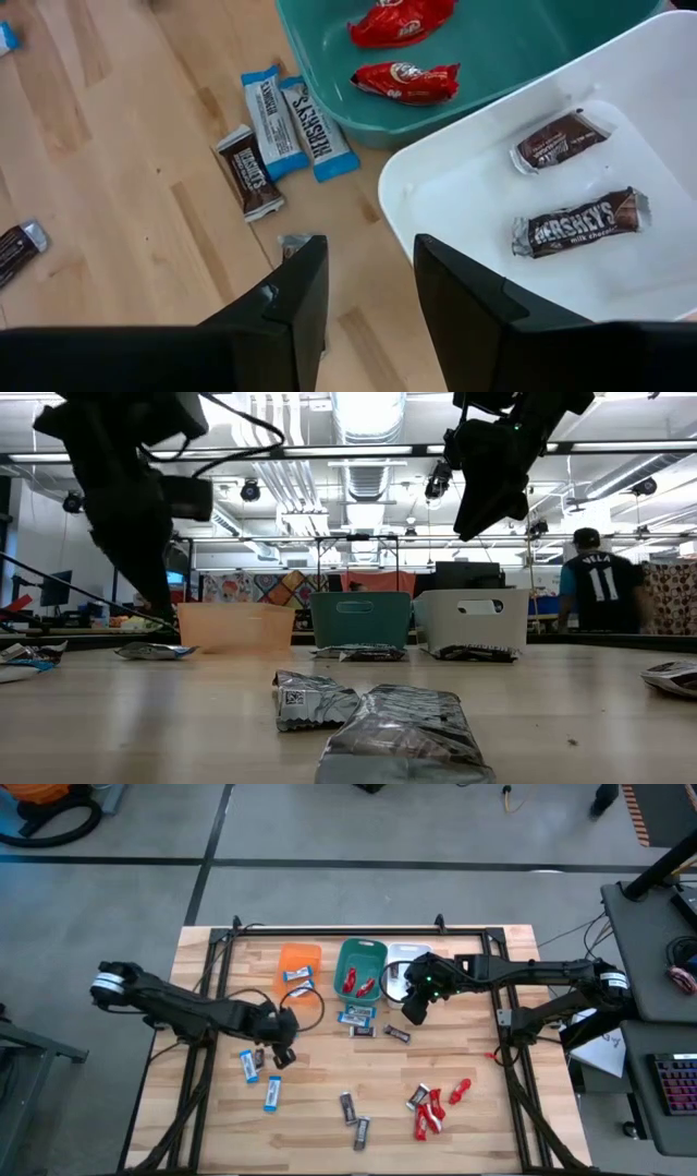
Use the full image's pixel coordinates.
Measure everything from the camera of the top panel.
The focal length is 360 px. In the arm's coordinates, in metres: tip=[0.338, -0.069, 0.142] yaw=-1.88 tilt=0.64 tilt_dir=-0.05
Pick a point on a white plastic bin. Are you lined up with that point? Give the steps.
White plastic bin: at (654, 65)
Going straight down, the gripper lands at: (401, 274)
Error right in the image ≈ 0.154 m
Error up in the image ≈ 0.117 m
Image right, in the arm's axes = (cos(yaw), sin(yaw)) = (cos(-1.88), sin(-1.88)) = (-0.304, -0.953)
Image up, in the arm's axes = (-sin(yaw), cos(yaw)) = (0.953, -0.304)
Move = error right × image right + error up × image up = 0.154 × (-0.304, -0.953) + 0.117 × (0.953, -0.304) = (0.065, -0.182) m
New position = tip + move = (0.338, -0.069) + (0.065, -0.182) = (0.403, -0.251) m
Length of the move = √(0.065² + (-0.182)²) = 0.193 m
Lined up (within 0.02 m)? 0.193 ≥ 0.02, so no
